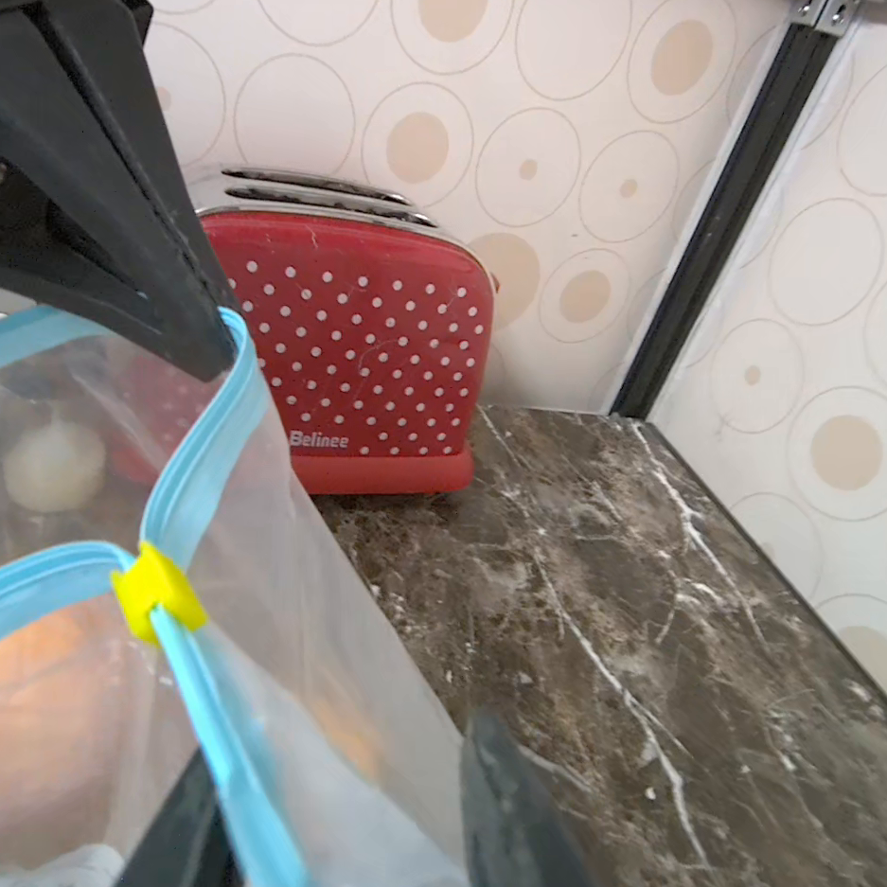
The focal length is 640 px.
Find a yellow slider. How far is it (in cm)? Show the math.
Location: (157, 600)
Endpoints: (123, 610), (186, 578)
Size in the image = √((186 − 123)² + (610 − 578)²) = 71 px
True size ≈ 1.0 cm
Depth = focal length × true size / size in the image = 640 × 1.0 / 71 = 9.0 cm
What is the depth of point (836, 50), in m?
0.560
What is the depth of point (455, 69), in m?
0.544
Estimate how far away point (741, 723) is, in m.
0.402
